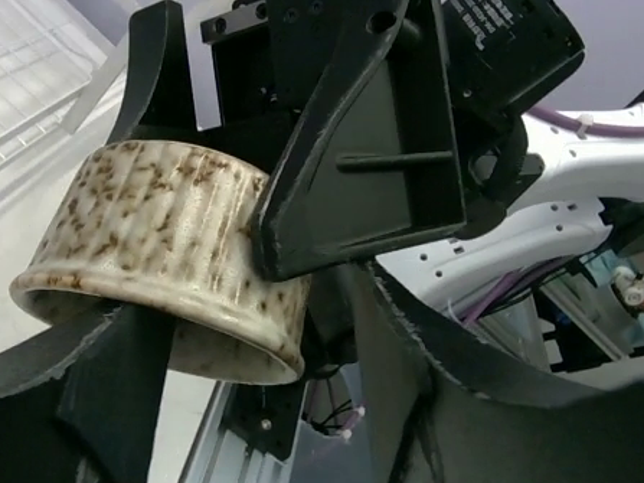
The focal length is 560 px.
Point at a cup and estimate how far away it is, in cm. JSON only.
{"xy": [160, 251], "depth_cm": 12.1}
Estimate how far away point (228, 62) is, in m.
0.227
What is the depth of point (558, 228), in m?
0.452
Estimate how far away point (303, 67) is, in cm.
19.5
